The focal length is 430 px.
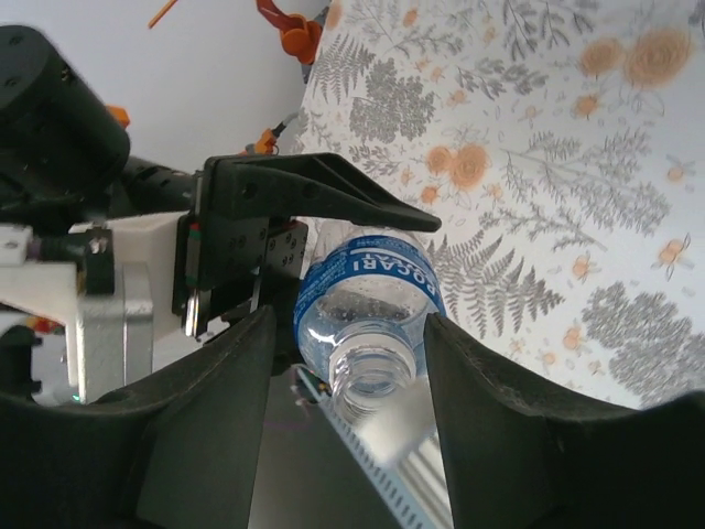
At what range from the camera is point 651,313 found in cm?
31.0

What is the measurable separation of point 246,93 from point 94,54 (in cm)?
21.8

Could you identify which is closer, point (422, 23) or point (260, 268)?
point (260, 268)

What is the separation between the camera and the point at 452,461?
10.6 centimetres

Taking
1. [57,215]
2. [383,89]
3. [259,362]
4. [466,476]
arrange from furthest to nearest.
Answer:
[383,89], [57,215], [259,362], [466,476]

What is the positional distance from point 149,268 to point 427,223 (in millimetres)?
138

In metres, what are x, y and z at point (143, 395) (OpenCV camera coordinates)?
(-0.036, 0.023, 0.074)

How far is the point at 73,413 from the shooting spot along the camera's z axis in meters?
0.044

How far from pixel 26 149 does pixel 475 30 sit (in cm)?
41.5

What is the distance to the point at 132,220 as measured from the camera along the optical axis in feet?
0.573

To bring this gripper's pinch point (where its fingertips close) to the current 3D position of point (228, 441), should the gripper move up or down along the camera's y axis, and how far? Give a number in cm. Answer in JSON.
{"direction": "down", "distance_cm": 1.9}

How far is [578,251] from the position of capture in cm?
35.2

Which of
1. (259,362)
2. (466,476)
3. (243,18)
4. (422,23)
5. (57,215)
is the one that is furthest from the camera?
(243,18)

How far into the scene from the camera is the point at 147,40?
1.972 feet

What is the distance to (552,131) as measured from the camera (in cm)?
37.4

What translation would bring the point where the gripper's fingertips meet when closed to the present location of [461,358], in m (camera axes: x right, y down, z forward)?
(0.026, 0.003, -0.051)

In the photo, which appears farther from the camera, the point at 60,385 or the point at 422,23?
the point at 422,23

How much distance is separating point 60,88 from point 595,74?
1.209 ft

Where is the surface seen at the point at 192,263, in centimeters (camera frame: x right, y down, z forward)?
(-7.3, 0.1, 19.3)

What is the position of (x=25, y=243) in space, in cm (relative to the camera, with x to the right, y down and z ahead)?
(-10.3, -0.6, 13.4)

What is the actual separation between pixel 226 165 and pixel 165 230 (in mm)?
39

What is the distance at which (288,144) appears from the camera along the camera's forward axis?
2.523ft

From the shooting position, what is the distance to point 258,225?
21.7 cm

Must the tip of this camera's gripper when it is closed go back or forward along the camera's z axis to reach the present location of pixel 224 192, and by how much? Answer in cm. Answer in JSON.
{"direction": "forward", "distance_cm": 2.7}

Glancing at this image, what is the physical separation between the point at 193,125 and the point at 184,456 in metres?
0.707

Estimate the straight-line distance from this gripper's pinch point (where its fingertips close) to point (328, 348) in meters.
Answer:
0.026

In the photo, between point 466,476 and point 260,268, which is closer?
point 466,476
